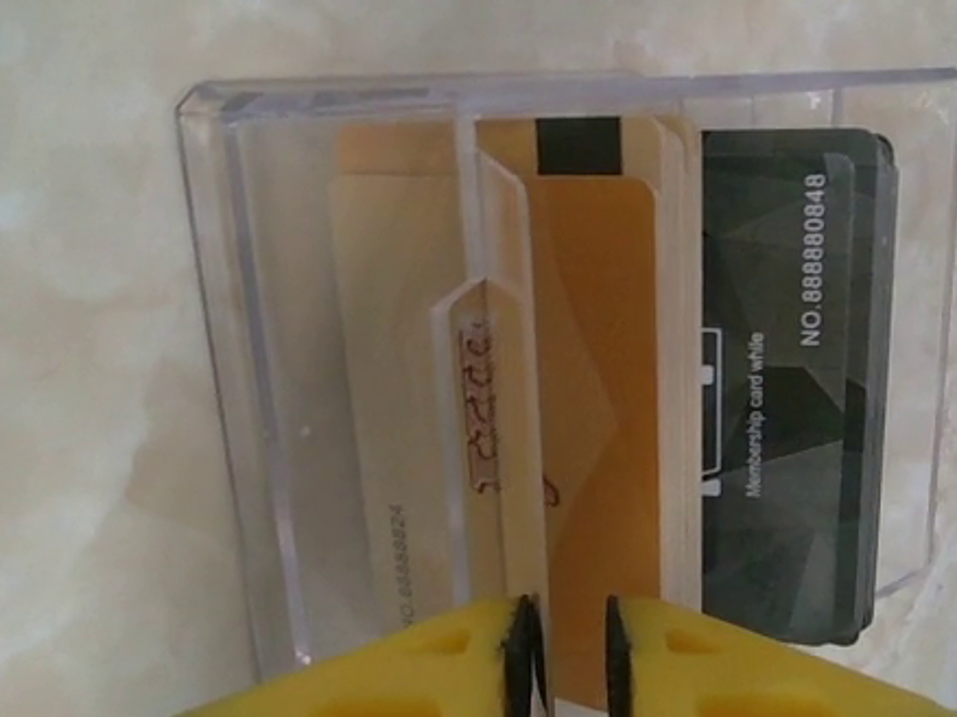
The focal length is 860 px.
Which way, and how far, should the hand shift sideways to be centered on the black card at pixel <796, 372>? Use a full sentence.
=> I need to move sideways to line up with the black card at pixel <796, 372>, and the move is 3.6 centimeters right.
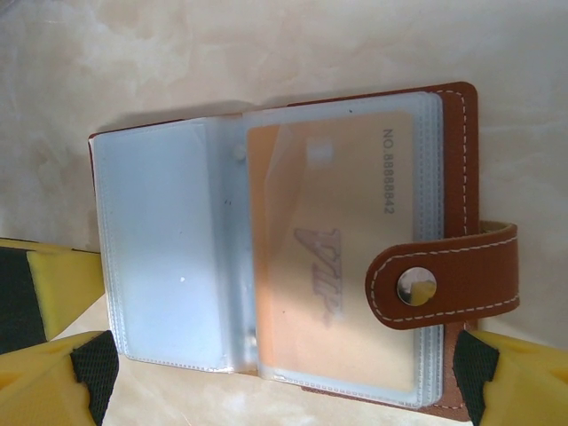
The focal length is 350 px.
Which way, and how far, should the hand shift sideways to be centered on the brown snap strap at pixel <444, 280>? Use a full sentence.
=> I need to move sideways to line up with the brown snap strap at pixel <444, 280>, and the move is 3.9 centimeters right.
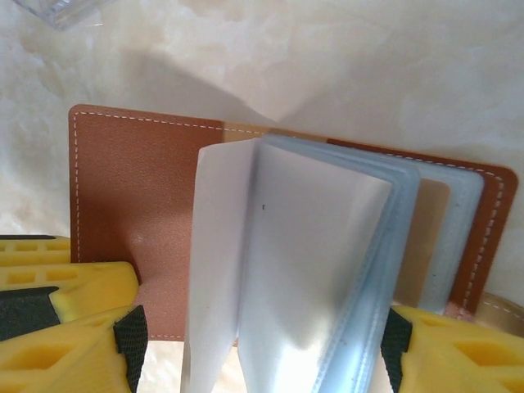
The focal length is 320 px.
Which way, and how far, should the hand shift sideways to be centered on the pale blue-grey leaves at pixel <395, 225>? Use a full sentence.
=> I need to move sideways to line up with the pale blue-grey leaves at pixel <395, 225>, and the move is 3.3 centimeters right.
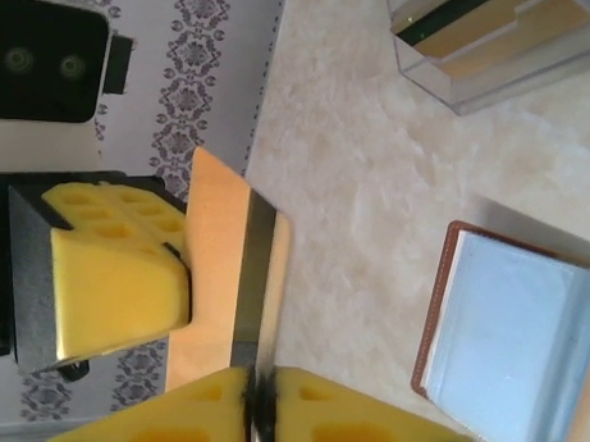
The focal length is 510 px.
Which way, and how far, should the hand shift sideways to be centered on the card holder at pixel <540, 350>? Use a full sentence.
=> I need to move sideways to line up with the card holder, and the move is 12.8 centimeters right.
